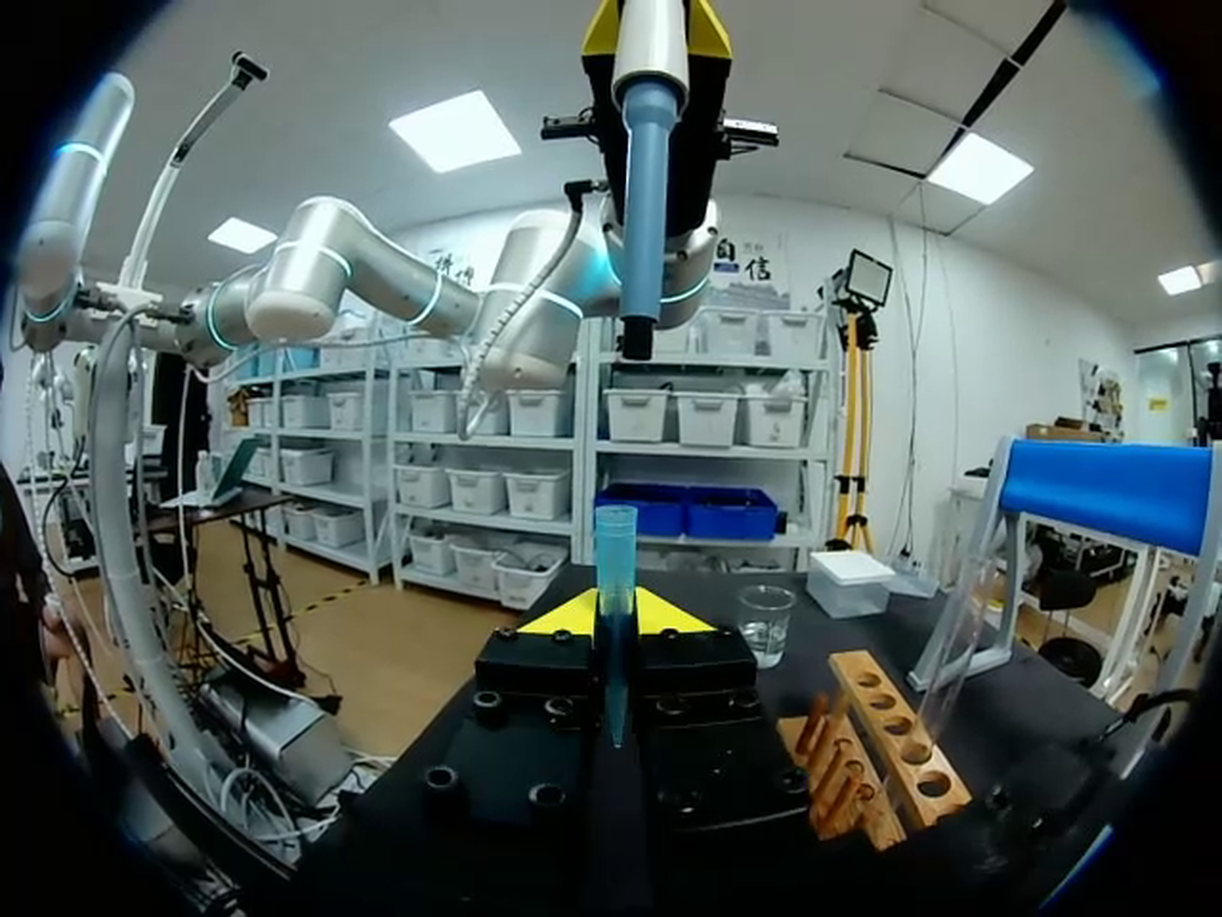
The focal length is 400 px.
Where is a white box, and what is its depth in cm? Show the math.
Position in the image: (634, 409)
Edges: (610, 415), (663, 415)
Apparent span = 663 - 610 = 53 px
Actual span ≈ 24.2 cm
Depth = focal length · actual span / apparent span = 400 · 24.2 / 53 = 182.6 cm
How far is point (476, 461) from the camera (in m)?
2.45
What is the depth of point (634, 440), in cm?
185.0
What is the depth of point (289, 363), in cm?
241.8
